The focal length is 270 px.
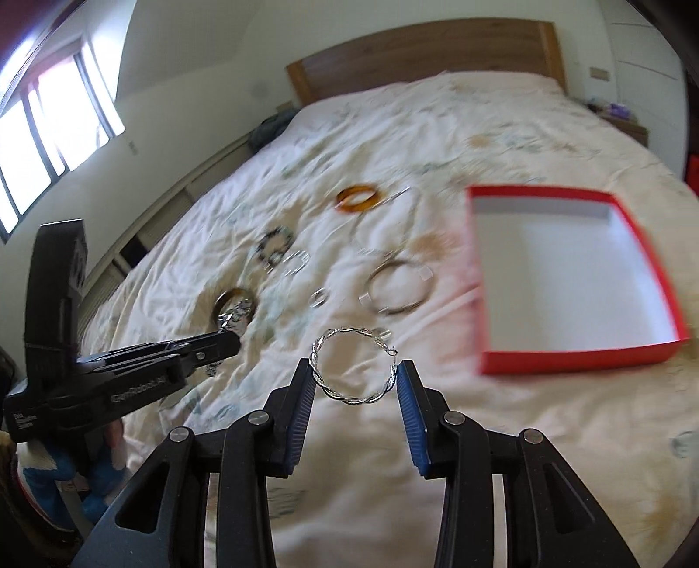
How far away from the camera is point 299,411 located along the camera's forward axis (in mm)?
85

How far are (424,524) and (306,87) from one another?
7.225 ft

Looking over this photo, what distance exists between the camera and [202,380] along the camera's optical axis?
0.895 feet

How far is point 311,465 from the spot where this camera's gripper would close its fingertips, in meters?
0.098

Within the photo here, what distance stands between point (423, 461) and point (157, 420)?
30.9 centimetres

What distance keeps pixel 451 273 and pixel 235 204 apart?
2.025 ft

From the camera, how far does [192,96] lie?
1192 mm

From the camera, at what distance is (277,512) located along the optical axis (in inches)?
5.71

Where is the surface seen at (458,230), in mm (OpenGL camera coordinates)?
(121, 79, -296)

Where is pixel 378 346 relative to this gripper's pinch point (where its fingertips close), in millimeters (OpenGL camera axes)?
(19, -8, -115)

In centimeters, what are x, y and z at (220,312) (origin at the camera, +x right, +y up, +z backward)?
(-19.0, -2.0, -34.5)

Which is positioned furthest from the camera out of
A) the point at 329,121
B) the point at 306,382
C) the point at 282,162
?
the point at 329,121

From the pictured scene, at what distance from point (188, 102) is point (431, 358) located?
205.6 cm

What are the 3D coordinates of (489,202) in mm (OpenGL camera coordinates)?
(155, 110, -272)

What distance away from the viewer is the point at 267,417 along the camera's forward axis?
0.076m

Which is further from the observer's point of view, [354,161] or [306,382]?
[354,161]

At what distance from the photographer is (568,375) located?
5.87 inches

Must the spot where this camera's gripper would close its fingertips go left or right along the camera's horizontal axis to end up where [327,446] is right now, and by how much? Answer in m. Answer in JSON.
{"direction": "left", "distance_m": 0.022}

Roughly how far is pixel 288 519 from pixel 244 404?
4.77 inches

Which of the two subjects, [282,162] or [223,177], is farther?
[223,177]

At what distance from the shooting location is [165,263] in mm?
549

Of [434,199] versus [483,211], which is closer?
[483,211]

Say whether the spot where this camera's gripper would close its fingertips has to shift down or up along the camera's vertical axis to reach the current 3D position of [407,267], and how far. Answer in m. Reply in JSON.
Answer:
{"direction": "up", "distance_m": 0.070}

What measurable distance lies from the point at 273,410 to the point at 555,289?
0.250m

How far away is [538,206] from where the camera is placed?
25.3 centimetres

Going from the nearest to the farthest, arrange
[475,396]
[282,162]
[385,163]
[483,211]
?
[475,396] < [483,211] < [385,163] < [282,162]

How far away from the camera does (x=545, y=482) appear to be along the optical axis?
0.148 feet
